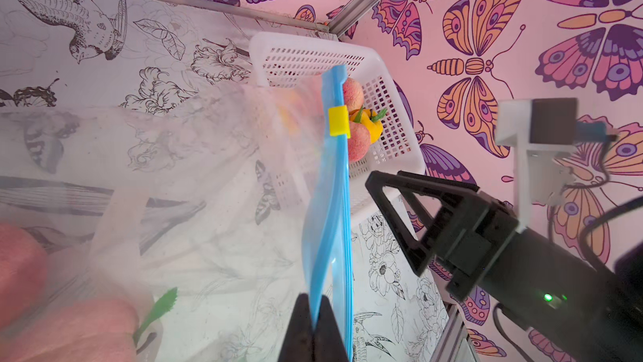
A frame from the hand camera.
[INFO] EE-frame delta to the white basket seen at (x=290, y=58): 1 inch to the left, 1 inch up, 15 inches forward
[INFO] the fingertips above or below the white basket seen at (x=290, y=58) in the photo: below
